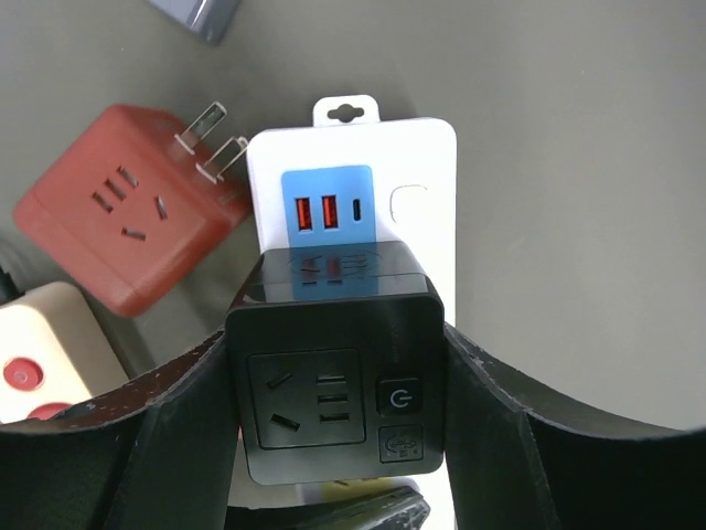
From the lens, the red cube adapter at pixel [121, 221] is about 149 millimeters away.
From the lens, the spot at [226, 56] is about 187 millimeters away.
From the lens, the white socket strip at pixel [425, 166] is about 158 millimeters away.
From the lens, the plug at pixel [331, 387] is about 117 millimeters away.
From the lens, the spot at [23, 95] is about 187 millimeters away.
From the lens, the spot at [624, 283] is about 228 millimeters away.
